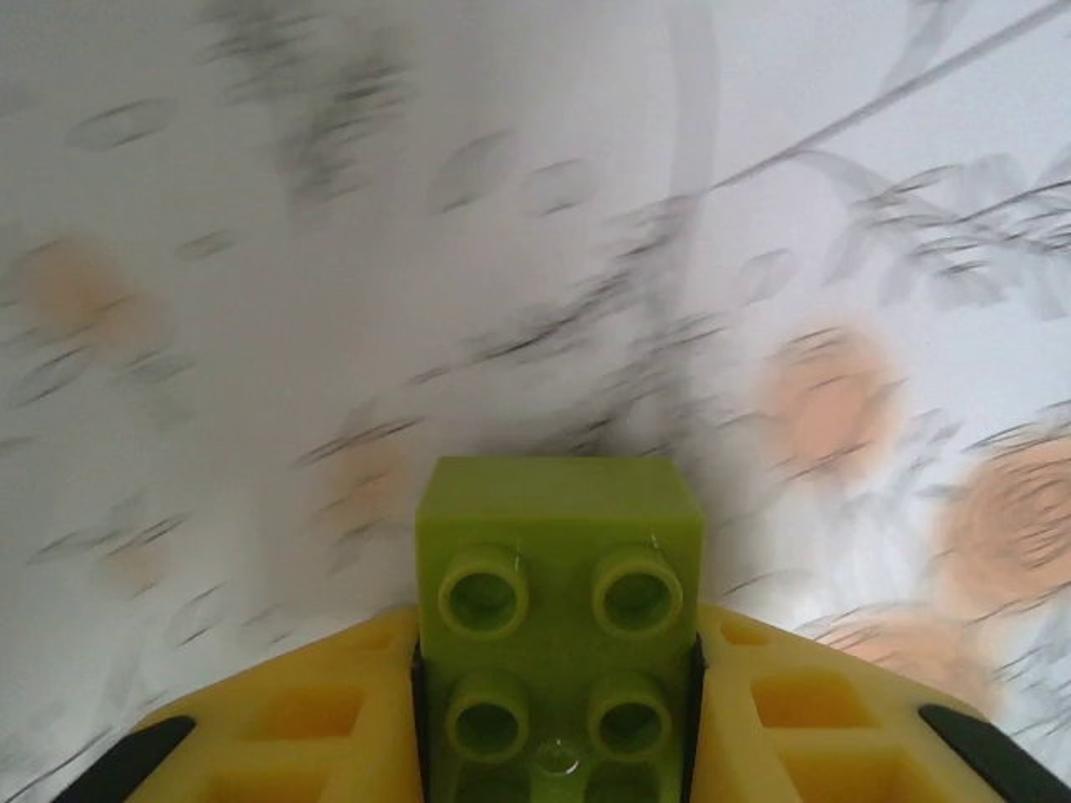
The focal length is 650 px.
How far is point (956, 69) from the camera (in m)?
0.082
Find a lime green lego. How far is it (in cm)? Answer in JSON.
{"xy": [559, 561], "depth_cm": 7.4}
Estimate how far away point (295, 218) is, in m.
0.087
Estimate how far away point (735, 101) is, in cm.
8.3
